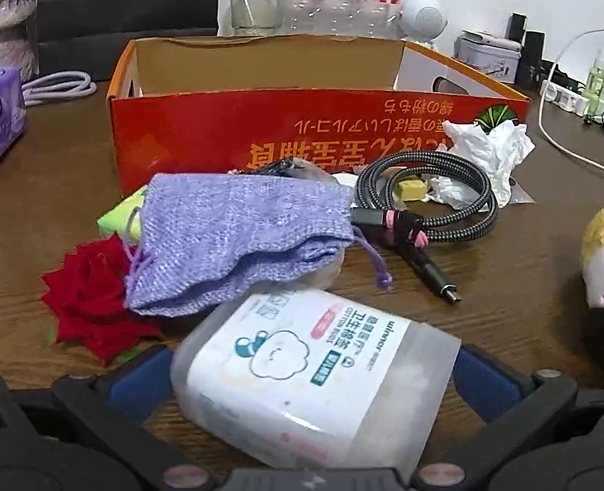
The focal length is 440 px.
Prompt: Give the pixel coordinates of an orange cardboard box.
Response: [318, 124]

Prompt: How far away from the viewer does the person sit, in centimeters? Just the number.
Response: not visible

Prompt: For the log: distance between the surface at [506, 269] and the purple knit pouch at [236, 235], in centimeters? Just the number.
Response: 17.6

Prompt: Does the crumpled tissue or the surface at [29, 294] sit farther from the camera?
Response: crumpled tissue

